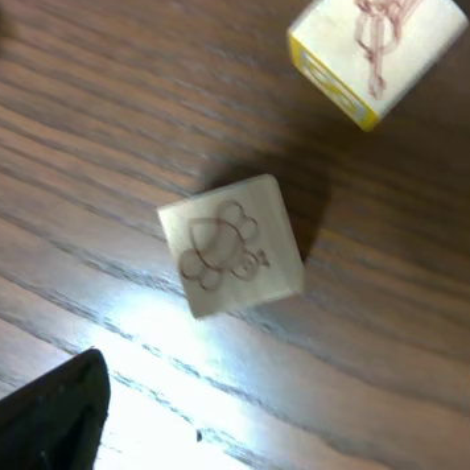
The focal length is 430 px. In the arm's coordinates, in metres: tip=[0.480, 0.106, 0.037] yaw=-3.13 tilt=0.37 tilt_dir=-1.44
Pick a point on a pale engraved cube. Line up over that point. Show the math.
Pale engraved cube: at (230, 246)
Spot straight below the gripper: (291, 330)
Error right in the picture: about -0.014 m
Error up in the picture: about 0.030 m
Picture right, in the arm's axes = (cos(yaw), sin(yaw)) = (cos(-3.13), sin(-3.13)) = (-1.000, -0.012)
Picture up, in the arm's axes = (-sin(yaw), cos(yaw)) = (0.012, -1.000)
Move = error right * picture right + error up * picture up = -0.014 * (-1.000, -0.012) + 0.030 * (0.012, -1.000) = (0.014, -0.030) m
New position = tip + move = (0.480, 0.106) + (0.014, -0.030) = (0.494, 0.076) m
Length of the move = sqrt(0.014^2 + (-0.030)^2) = 0.033 m
Lined up before moving (within 0.02 m)? 0.033 >= 0.02, so no
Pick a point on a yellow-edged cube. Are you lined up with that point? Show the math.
Yellow-edged cube: at (375, 48)
Spot straight below the gripper: (291, 330)
Error right in the picture: about 0.021 m
Error up in the picture: about 0.078 m
Picture right, in the arm's axes = (cos(yaw), sin(yaw)) = (cos(-3.13), sin(-3.13)) = (-1.000, -0.012)
Picture up, in the arm's axes = (-sin(yaw), cos(yaw)) = (0.012, -1.000)
Move = error right * picture right + error up * picture up = 0.021 * (-1.000, -0.012) + 0.078 * (0.012, -1.000) = (-0.020, -0.078) m
New position = tip + move = (0.480, 0.106) + (-0.020, -0.078) = (0.460, 0.028) m
Length of the move = sqrt((-0.020)^2 + (-0.078)^2) = 0.081 m
Lined up (within 0.02 m)? 0.081 >= 0.02, so no
